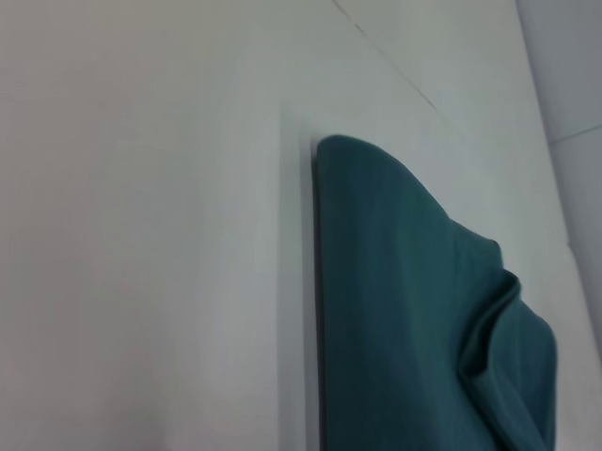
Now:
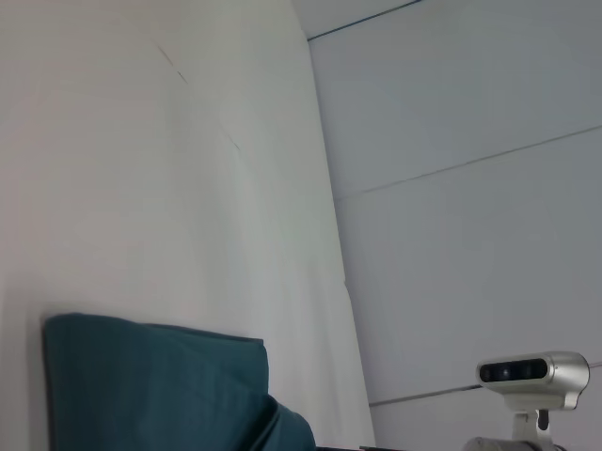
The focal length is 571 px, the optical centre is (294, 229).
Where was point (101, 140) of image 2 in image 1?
[263, 132]
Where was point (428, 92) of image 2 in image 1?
out of view
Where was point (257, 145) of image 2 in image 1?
[453, 95]
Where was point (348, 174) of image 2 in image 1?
[566, 110]
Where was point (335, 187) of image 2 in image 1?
[549, 128]
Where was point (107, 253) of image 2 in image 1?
[279, 275]
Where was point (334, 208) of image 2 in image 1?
[549, 153]
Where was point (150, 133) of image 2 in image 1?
[323, 110]
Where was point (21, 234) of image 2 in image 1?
[170, 276]
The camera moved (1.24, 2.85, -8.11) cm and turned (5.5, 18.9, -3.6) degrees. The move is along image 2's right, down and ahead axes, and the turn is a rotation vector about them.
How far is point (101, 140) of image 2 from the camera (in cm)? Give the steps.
Match in image 1: (263, 132)
Lens distortion: small
Without the rotation = (263, 132) rotated by (-5.5, -18.9, 3.6) degrees = (70, 175)
Parallax in y = 175 - 140 = 35 px
Pixels from centre = 175 - 229 = -54 px
Depth = (focal length · move down - pixels from centre · move ahead) / parallax = (571 · 2.85 - (-54) · (-8.11)) / 35 = (1627.35 - 437.94) / 35 = 1189.41 / 35 = 34.0 cm
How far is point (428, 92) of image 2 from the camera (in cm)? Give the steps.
Match in image 1: out of view, so can't triangulate
Depth ≈ 108.5 cm
